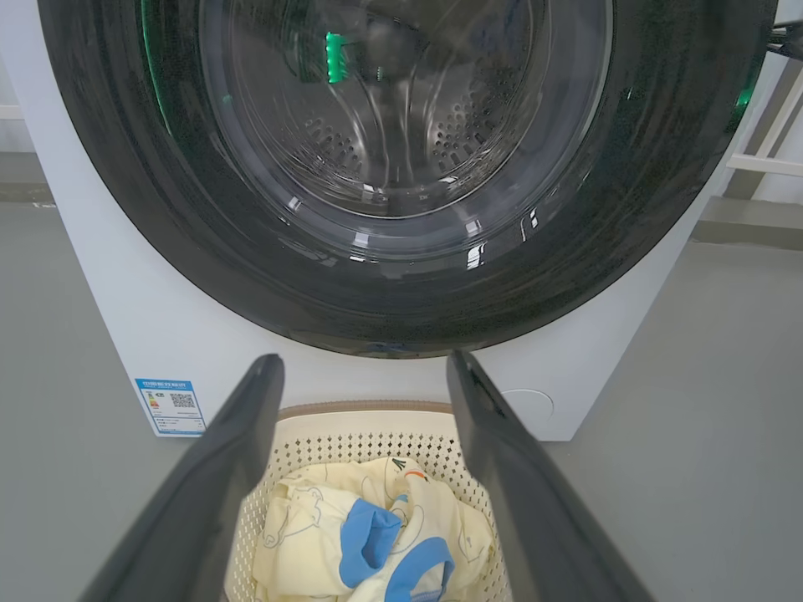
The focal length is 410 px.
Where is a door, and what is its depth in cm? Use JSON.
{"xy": [120, 167], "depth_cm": 29.8}
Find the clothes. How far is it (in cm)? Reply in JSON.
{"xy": [311, 518], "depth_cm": 38.3}
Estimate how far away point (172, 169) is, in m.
0.308
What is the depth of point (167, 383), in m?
0.477
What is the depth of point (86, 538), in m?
0.443
